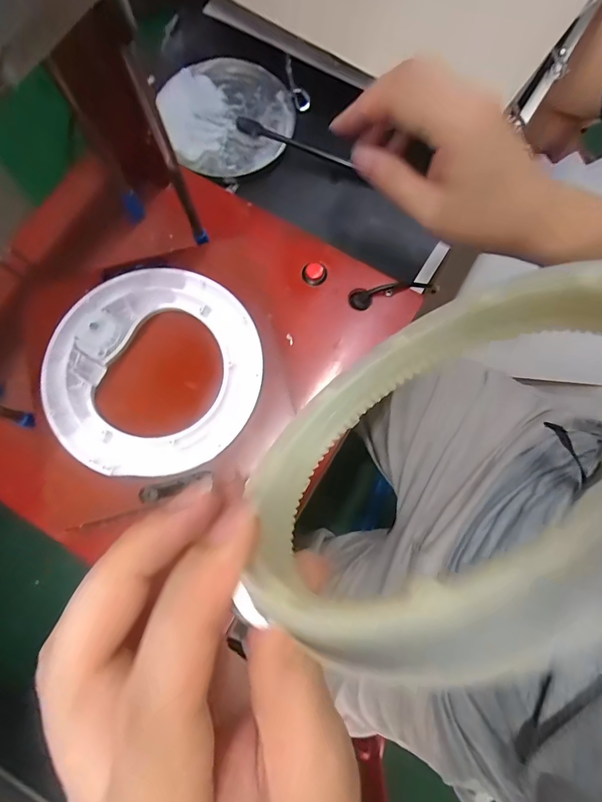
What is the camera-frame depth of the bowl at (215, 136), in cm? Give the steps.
Edge pixels: (160, 115), (296, 115)
True size across the view ≈ 13.0 cm
Size in pixels = 296 - 160 = 136 px
Focal length ≈ 400 px
Distance from the camera = focal length * true size / size in pixels = 400 * 13.0 / 136 = 38.2 cm
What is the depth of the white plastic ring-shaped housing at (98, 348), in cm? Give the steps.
Edge pixels: (40, 372), (263, 372)
True size across the view ≈ 13.8 cm
Size in pixels = 263 - 40 = 223 px
Distance from the camera = focal length * true size / size in pixels = 400 * 13.8 / 223 = 24.8 cm
